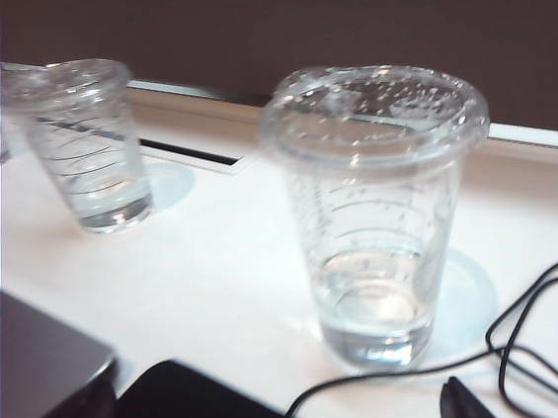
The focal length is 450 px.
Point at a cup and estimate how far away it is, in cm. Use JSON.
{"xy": [71, 105], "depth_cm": 31.6}
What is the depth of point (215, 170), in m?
0.467
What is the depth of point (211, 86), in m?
0.605
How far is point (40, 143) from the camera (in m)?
0.330
